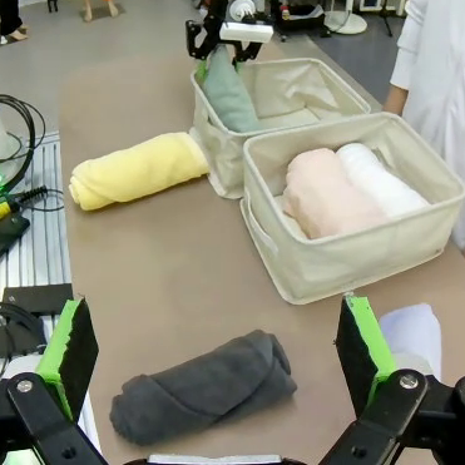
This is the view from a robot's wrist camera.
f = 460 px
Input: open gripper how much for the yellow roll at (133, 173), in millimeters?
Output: 84 mm
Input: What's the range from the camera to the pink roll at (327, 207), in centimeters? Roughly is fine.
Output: 64 cm
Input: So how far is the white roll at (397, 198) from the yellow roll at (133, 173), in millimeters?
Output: 418 mm
